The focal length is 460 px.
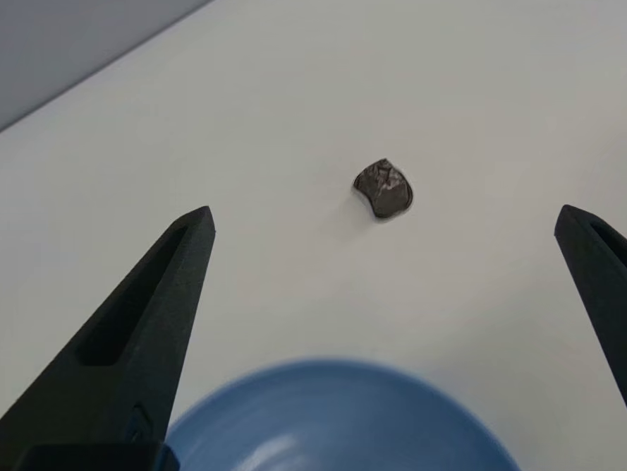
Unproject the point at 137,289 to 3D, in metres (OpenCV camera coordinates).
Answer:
(-0.034, 0.011, 0.093)

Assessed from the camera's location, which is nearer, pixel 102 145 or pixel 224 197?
pixel 224 197

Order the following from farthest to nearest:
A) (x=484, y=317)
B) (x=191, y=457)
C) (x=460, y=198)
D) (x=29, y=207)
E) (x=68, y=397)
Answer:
(x=29, y=207), (x=460, y=198), (x=484, y=317), (x=191, y=457), (x=68, y=397)

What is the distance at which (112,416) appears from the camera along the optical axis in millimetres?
69

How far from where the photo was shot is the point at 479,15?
31.7 cm

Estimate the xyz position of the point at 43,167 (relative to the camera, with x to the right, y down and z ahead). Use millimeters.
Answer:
(-170, -43, 304)

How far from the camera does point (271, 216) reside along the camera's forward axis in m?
0.278

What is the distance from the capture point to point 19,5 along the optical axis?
272 mm

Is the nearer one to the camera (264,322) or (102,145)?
(264,322)

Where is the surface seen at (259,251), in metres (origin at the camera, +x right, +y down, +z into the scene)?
(-0.031, 0.010, 0.271)

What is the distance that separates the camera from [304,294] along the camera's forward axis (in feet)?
0.851

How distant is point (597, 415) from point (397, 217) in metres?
0.150

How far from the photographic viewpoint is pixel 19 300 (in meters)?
0.275

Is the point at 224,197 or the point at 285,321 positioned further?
the point at 224,197

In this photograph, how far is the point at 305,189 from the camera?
28.2cm

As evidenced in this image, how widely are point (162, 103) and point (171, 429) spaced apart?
20.6cm

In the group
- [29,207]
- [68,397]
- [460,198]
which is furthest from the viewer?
[29,207]

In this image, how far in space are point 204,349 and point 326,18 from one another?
240 millimetres

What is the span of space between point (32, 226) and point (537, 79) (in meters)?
0.335

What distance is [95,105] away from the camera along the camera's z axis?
0.318 metres

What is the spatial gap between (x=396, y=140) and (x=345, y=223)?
0.066 meters

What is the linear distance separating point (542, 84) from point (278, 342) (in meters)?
0.239

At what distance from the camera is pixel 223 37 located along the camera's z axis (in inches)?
12.97
